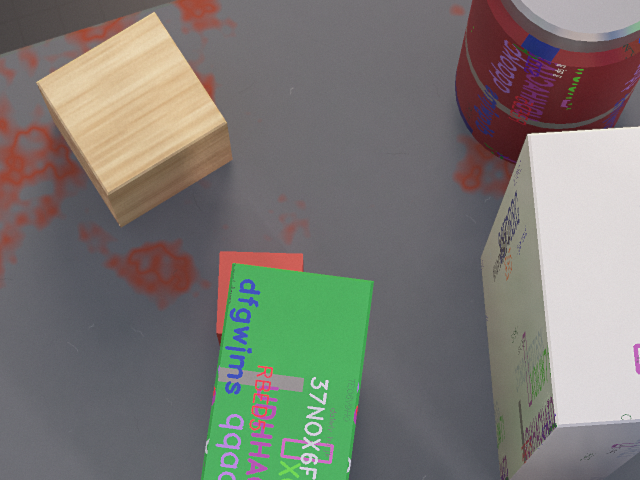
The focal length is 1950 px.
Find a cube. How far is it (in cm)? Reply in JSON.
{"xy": [137, 119], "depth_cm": 71.3}
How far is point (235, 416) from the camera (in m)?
0.562
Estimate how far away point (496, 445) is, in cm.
73.7
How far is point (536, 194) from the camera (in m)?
0.582
